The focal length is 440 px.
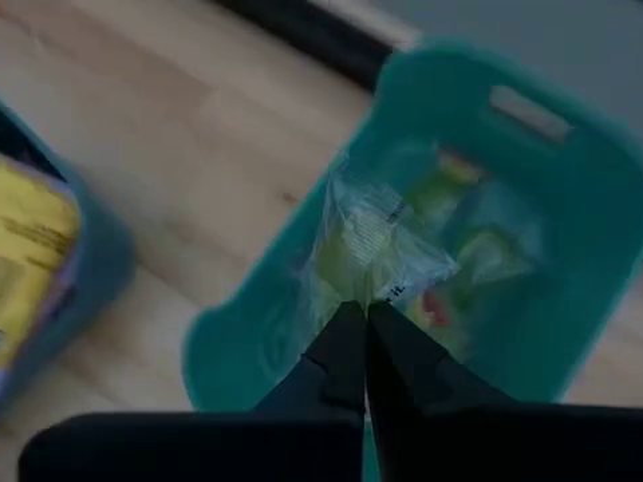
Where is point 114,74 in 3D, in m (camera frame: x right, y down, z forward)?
(-0.108, -0.087, 0.225)

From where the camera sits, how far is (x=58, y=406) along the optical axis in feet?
0.637

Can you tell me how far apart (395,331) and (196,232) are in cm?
14.4

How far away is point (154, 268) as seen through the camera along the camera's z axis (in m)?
0.204

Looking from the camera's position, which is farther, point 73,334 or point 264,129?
point 264,129

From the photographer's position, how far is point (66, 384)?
0.642 feet

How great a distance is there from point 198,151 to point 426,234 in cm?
11.7

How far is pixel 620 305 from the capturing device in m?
0.190

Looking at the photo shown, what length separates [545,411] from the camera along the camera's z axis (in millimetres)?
36

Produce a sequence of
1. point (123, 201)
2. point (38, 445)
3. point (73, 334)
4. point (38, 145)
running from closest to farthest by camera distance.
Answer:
point (38, 445) → point (38, 145) → point (73, 334) → point (123, 201)

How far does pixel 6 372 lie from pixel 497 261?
191mm

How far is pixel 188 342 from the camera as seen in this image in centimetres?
14.1

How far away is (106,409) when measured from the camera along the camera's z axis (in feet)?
0.633

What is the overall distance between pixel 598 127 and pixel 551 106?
16 mm

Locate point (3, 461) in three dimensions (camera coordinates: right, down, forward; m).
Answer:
(-0.144, 0.099, 0.191)

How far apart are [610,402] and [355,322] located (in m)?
0.156

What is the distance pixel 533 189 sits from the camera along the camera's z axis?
17.6 centimetres

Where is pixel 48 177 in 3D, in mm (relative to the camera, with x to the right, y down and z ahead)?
(-104, -24, 162)

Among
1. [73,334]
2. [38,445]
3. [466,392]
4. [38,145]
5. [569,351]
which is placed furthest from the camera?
[73,334]

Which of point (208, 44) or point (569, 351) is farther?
point (208, 44)

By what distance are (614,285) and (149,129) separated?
0.209 metres

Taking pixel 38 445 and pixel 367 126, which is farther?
pixel 367 126

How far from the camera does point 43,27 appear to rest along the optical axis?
0.763 feet
